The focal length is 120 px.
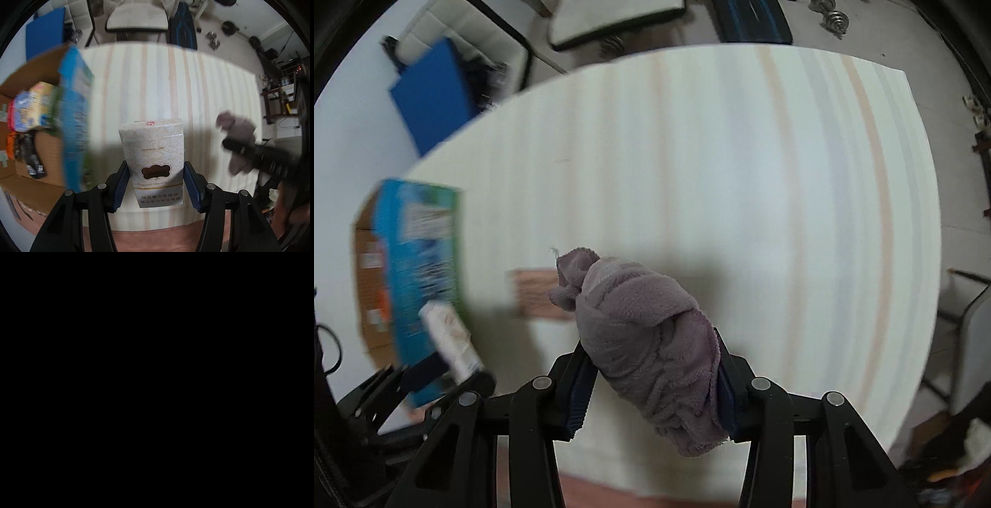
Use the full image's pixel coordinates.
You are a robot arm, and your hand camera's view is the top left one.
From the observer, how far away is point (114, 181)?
84 millimetres

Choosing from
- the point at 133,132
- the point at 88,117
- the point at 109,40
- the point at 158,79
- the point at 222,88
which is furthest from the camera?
the point at 109,40

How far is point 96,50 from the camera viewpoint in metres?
0.209

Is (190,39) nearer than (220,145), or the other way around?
(220,145)

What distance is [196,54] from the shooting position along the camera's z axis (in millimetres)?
256

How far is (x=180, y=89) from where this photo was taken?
0.808 feet

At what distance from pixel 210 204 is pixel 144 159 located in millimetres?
66

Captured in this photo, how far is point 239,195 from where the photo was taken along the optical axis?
0.061 meters

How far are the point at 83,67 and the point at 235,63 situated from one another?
1802 mm

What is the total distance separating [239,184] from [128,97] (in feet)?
1.313

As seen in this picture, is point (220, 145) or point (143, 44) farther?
point (220, 145)

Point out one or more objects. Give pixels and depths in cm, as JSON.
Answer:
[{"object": "upright pale cigarette pack", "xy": [153, 159], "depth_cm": 10.4}, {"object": "striped cream tabletop", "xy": [164, 87], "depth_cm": 24.0}]

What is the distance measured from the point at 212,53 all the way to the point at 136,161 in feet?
5.149

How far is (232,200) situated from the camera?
6.2cm

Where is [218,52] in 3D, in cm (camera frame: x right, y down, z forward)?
(80.9, -100.5, 111.8)

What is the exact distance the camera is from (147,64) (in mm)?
233

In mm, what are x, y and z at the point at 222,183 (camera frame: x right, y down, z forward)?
(182, 142, 266)

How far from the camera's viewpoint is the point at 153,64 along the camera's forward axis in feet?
0.773
